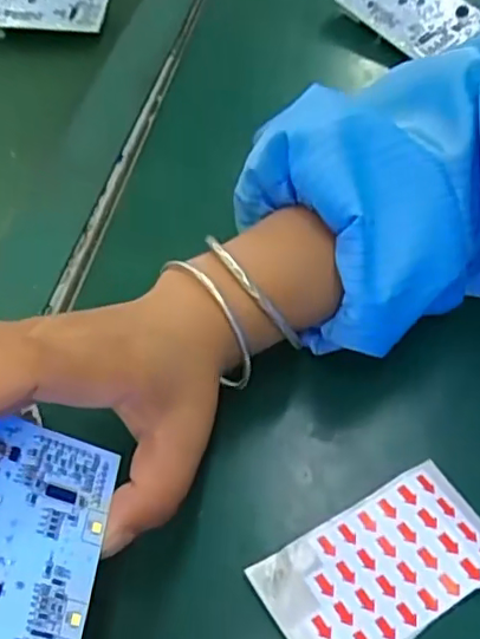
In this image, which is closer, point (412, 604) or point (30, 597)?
point (30, 597)

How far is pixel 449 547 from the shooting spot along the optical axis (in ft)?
0.849

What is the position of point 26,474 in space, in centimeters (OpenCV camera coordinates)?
(-6.9, 5.0, 20.8)

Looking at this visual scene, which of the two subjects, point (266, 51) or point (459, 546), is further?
point (266, 51)

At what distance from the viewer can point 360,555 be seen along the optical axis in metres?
0.259

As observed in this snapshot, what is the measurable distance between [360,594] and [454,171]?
179 millimetres

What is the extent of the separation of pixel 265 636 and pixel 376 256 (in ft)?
0.508

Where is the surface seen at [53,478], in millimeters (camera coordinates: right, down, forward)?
(-61, 52, 212)

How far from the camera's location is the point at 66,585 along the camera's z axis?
0.639ft

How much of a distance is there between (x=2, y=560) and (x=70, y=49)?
0.384 m

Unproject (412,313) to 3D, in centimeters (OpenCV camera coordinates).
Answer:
(7.3, -0.2, 28.8)

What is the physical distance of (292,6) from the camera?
19.08 inches

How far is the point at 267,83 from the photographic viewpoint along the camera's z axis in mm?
473

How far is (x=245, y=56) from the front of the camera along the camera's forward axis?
471mm

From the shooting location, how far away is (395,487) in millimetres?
274

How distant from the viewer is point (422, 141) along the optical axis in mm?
298

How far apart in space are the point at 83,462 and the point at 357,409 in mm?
139

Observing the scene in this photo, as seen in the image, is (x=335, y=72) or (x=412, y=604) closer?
(x=412, y=604)

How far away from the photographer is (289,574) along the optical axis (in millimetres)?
253

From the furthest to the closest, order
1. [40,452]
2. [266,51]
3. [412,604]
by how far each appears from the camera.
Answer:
1. [266,51]
2. [412,604]
3. [40,452]

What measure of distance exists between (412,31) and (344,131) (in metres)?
0.225

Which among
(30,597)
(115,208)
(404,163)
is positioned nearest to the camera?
(30,597)

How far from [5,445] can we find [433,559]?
167mm
